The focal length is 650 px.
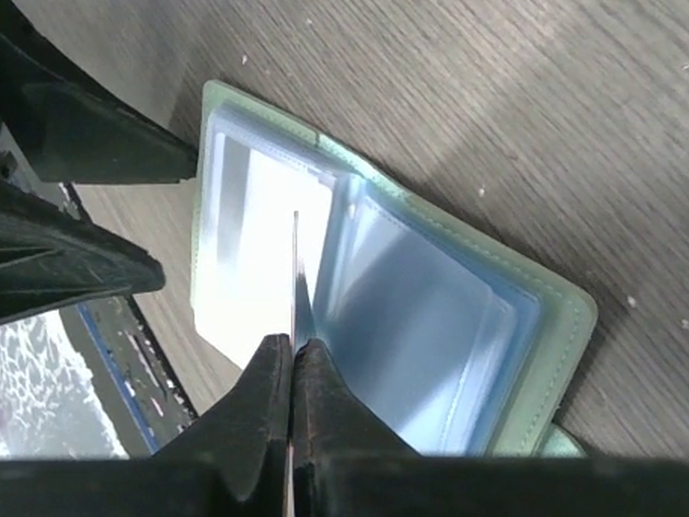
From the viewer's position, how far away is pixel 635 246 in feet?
0.477

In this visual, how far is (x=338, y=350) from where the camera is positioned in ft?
0.670

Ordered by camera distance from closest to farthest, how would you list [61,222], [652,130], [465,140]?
1. [652,130]
2. [465,140]
3. [61,222]

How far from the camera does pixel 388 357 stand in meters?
0.188

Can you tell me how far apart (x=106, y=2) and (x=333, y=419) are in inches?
10.33

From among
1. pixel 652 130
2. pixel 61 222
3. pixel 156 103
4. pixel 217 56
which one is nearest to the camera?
pixel 652 130

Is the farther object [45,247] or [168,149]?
[168,149]

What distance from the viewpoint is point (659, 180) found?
0.138 m

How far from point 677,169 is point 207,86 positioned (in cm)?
16.7

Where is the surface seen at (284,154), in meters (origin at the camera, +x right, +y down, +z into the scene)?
(-0.019, -0.032, 0.204)

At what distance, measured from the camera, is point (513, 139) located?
160 mm

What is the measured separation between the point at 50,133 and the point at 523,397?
0.663ft

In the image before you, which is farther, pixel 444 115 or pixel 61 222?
pixel 61 222

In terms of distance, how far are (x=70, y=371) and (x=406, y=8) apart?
0.384 m

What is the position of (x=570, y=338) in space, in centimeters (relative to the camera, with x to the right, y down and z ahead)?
(5.2, 1.8, 15.2)

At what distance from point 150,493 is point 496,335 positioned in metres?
0.135

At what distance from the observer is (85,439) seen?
0.476m

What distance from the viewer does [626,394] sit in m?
0.156

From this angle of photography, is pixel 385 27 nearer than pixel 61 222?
Yes

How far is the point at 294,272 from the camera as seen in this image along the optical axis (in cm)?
20.9

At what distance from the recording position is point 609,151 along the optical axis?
0.144m

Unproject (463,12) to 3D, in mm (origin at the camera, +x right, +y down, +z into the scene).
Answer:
(29, -60, 161)

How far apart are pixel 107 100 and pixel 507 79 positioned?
15.6cm
